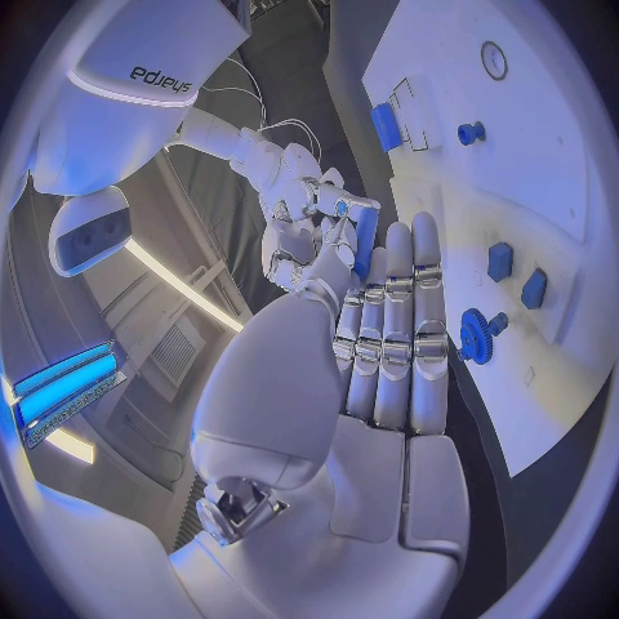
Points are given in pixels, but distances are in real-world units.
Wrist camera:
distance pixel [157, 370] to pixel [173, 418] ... 0.46 m
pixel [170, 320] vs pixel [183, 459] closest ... Pixel [183, 459]
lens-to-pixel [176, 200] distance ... 1.62 m
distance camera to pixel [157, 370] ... 1.50 m
